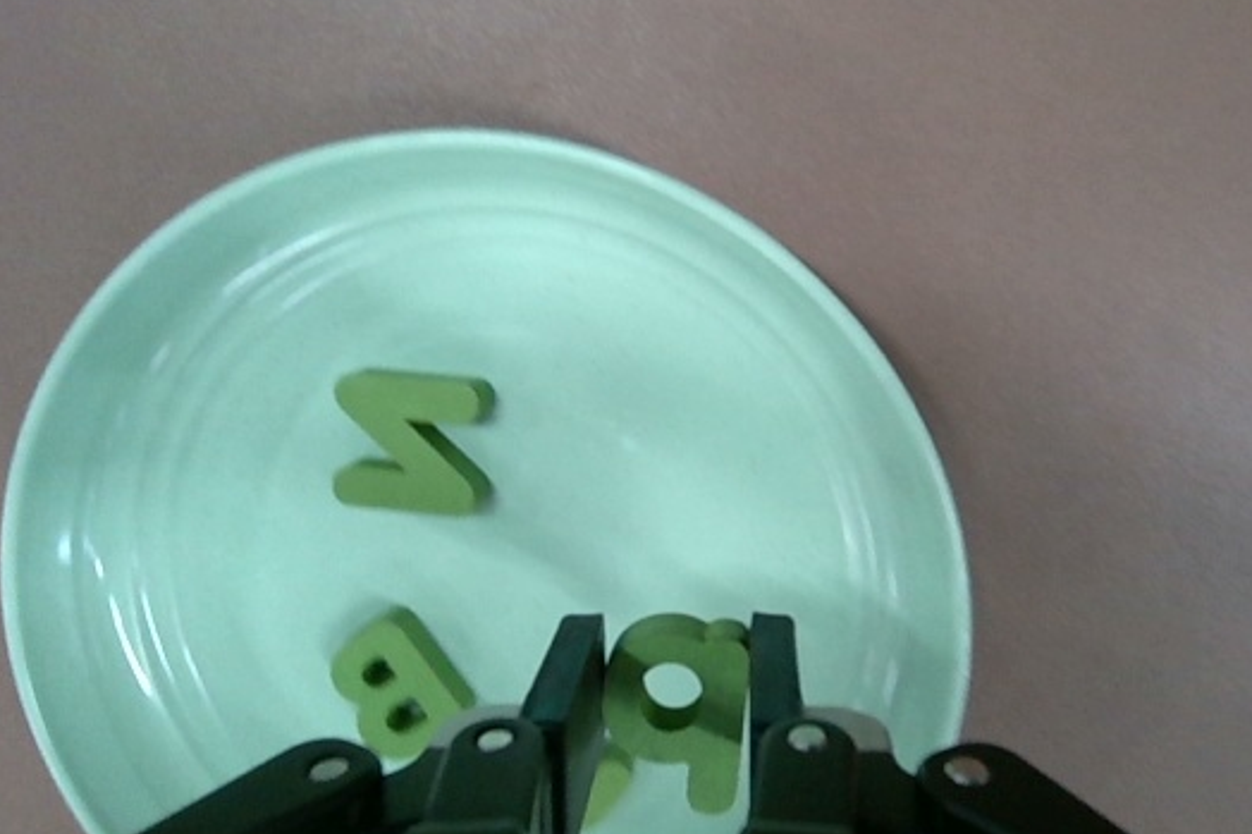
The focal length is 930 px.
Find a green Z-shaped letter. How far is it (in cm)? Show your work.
Position in the image: (397, 405)
Opposite edges: (411, 509), (415, 373)
Apparent size = sqrt((415 - 411)^2 + (509 - 373)^2) = 136 px
True size: about 3.0 cm
Distance = focal length * true size / apparent size = 930 * 3.0 / 136 = 20.5 cm
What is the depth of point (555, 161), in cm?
17.2
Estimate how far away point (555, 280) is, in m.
0.196
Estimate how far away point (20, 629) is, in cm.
19.2
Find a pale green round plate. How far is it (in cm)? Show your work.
Position in the image: (706, 450)
Opposite edges: (6, 514), (921, 421)
Apparent size = sqrt((921 - 6)^2 + (514 - 421)^2) = 920 px
True size: about 18.5 cm
Distance = focal length * true size / apparent size = 930 * 18.5 / 920 = 18.7 cm
